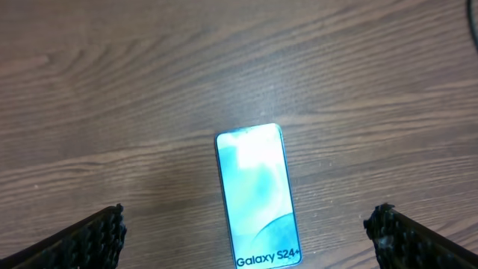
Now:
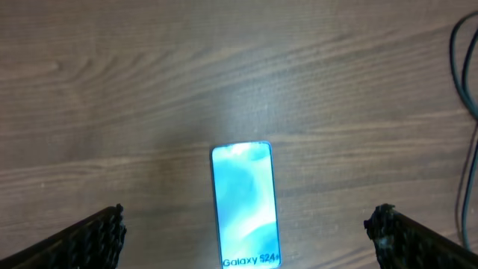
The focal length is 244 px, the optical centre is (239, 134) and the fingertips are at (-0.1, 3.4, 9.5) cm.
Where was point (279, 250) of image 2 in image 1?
[299, 245]
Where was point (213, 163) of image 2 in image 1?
[219, 151]
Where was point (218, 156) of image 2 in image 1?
[223, 144]
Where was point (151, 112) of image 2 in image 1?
[148, 101]
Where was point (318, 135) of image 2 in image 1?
[331, 114]
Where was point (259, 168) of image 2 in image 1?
[269, 154]
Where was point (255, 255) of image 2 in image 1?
[271, 252]
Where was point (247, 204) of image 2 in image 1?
[259, 195]
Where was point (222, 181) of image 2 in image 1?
[229, 170]
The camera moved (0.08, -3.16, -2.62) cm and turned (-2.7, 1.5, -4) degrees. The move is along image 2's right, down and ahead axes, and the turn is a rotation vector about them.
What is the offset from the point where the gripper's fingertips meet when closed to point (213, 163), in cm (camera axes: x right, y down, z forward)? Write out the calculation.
In image 1: (219, 151)
Lens distortion: small
Corrected for the turn = (219, 151) rotated by (2.7, -1.5, 4) degrees = (212, 138)
Disparity in y = 138 − 163 = -25 px
Pixels from centre = 138 − 134 = 4 px
Depth = (focal length × move down − pixels from centre × move ahead) ÷ disparity = (244 × (-3.16) − 4 × (-2.62)) ÷ (-25) = (-771.04 − (-10.48)) ÷ (-25) = -760.56 ÷ (-25) = 30.4 cm
Right of the camera = (x − centre x) × depth ÷ focal length = (213 − 239) × 30.4 ÷ 244 = -3.2 cm
Down from the camera = (y − centre y) × depth ÷ focal length = (163 − 134) × 30.4 ÷ 244 = 3.6 cm
Offset = (right, down, depth) − fingertips = (-3.2, 3.6, 30.4) − (-0.1, 3.4, 9.5) = (-3.1, 0.2, 20.9) cm
Would the fingertips close on that exact spot? no
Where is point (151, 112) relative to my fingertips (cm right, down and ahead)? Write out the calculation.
In image 1: (148, 101)
Lens distortion: small
Corrected for the turn = (148, 101) rotated by (2.7, -1.5, 4) degrees = (143, 82)
Disparity in y = 82 − 112 = -30 px
Pixels from centre = 82 − 134 = -52 px
Depth = (focal length × move down − pixels from centre × move ahead) ÷ disparity = (244 × (-3.16) − (-52) × (-2.62)) ÷ (-30) = (-771.04 − 136.24) ÷ (-30) = -907.28 ÷ (-30) = 30.2 cm
Right of the camera = (x − centre x) × depth ÷ focal length = (151 − 239) × 30.2 ÷ 244 = -10.9 cm
Down from the camera = (y − centre y) × depth ÷ focal length = (112 − 134) × 30.2 ÷ 244 = -2.7 cm
Offset = (right, down, depth) − fingertips = (-10.9, -2.7, 30.2) − (-0.1, 3.4, 9.5) = (-10.8, -6.1, 20.7) cm
Would the fingertips close on that exact spot? no
